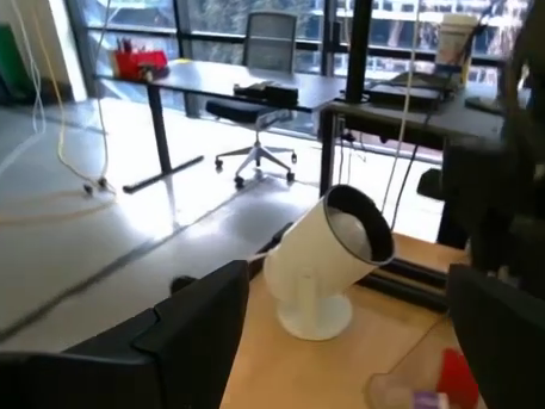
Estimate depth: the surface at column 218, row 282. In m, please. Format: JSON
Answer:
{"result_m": 0.090}
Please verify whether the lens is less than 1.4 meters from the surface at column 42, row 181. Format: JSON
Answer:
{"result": false}
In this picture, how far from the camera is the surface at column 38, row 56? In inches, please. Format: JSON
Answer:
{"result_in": 175.3}
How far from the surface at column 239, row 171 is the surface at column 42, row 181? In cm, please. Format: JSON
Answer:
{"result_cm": 139.5}
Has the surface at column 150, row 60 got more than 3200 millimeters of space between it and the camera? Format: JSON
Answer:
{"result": false}
